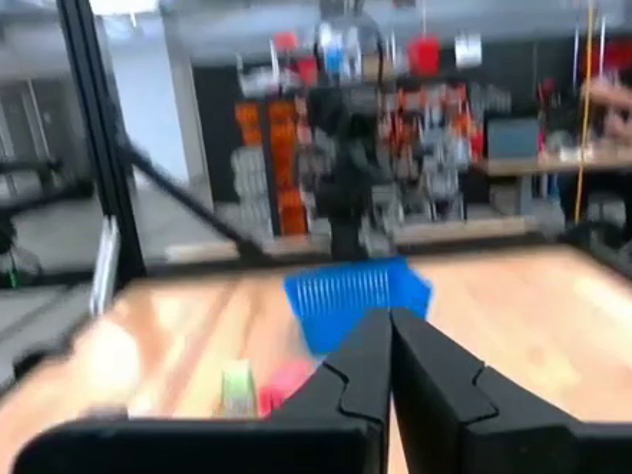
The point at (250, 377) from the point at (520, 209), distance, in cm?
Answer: About 233.1 centimetres
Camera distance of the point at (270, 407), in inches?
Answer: About 15.2 inches
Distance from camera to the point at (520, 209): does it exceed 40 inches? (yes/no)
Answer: Yes
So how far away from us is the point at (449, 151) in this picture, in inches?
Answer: About 86.8 inches
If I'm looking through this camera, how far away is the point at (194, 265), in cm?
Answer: About 79.1 centimetres
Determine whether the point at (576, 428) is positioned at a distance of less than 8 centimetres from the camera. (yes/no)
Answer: Yes
